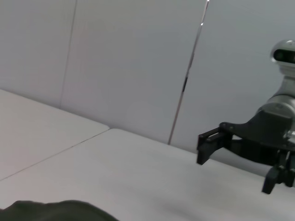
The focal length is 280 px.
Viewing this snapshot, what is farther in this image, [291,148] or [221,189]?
[221,189]

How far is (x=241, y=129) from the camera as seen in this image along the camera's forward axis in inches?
15.41

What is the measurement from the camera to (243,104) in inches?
29.83

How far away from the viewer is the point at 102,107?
2.939ft

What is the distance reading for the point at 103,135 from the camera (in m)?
0.785

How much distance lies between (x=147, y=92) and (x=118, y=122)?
0.139 meters

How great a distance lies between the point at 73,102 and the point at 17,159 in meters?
0.397

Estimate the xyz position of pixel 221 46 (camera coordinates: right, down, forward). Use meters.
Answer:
(0.204, -0.175, 0.754)

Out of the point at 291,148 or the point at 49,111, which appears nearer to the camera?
the point at 291,148

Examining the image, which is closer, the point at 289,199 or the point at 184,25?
the point at 289,199

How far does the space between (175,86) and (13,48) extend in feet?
1.872

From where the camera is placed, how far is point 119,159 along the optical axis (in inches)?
25.89

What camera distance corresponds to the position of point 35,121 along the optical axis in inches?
30.65

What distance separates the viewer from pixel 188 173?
66.5 centimetres

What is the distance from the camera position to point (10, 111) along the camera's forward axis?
808mm

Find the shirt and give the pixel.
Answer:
(55, 213)

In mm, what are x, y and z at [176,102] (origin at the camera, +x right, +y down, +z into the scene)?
(91, -29, 814)

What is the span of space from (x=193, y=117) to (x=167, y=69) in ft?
0.514
